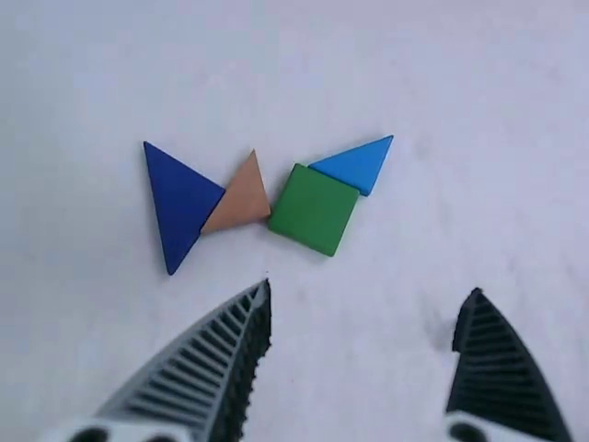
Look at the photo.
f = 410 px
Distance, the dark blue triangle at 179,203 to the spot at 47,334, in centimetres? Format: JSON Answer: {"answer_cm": 8.4}
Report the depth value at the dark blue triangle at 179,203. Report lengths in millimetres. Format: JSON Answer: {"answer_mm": 198}
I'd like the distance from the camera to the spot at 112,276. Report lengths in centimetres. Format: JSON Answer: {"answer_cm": 19.7}
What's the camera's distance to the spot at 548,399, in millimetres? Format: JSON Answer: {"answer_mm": 81}
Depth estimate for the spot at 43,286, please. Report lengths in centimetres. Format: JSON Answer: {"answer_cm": 19.4}
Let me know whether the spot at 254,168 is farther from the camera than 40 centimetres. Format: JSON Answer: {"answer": false}
